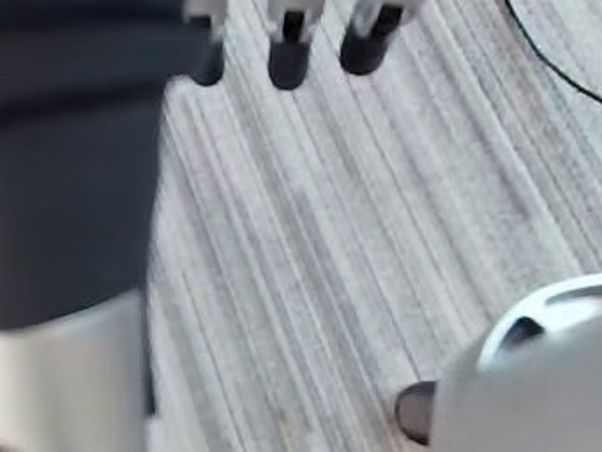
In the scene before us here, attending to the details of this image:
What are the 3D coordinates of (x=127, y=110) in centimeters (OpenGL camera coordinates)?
(-3.0, 2.0, -8.7)

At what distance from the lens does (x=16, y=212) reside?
3.25 inches

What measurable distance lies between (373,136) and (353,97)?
50mm

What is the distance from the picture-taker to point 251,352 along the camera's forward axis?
0.575 m

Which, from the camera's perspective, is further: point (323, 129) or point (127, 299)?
point (323, 129)

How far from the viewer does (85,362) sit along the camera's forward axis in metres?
0.098

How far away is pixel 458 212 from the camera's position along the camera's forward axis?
0.555 metres

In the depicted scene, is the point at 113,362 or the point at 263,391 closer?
the point at 113,362

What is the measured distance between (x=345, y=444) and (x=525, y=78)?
0.399 meters

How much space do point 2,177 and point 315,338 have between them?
505 mm

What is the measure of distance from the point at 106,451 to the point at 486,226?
0.492 meters

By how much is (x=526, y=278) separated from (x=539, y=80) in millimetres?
192

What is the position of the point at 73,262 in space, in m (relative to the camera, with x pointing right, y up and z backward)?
(-0.041, -0.007, -0.091)

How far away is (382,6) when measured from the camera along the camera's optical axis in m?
0.146

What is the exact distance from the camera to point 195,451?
1.871 feet

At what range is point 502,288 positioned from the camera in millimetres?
538

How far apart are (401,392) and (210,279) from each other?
226 mm

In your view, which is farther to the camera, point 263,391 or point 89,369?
point 263,391

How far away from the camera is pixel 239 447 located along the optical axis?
0.562 metres

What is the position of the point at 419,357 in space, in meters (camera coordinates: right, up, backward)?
(0.110, -0.126, -0.543)

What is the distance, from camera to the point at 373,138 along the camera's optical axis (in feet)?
1.915
